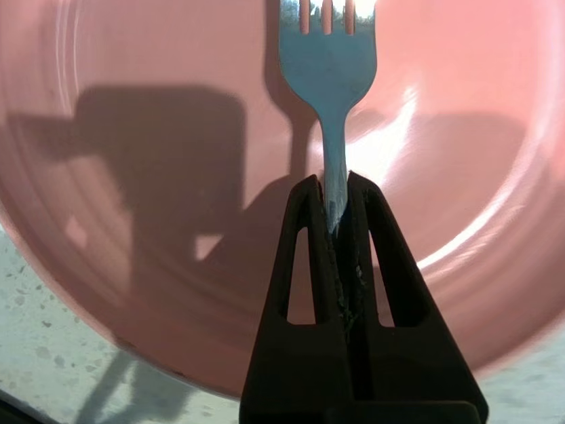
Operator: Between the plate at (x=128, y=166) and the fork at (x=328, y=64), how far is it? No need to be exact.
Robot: 6 centimetres
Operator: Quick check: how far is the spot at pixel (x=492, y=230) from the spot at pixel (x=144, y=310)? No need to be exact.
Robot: 11 centimetres
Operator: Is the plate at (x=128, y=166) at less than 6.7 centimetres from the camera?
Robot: Nope
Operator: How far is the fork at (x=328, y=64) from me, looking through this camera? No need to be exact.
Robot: 12 centimetres
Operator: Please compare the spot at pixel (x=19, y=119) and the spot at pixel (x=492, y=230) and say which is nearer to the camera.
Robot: The spot at pixel (x=19, y=119)
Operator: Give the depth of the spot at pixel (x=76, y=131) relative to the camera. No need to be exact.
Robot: 13 centimetres
